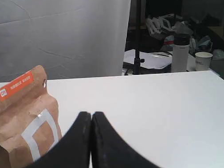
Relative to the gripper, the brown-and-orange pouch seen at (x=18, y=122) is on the left.
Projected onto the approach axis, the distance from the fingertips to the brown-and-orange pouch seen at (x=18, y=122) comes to 16.2 centimeters.
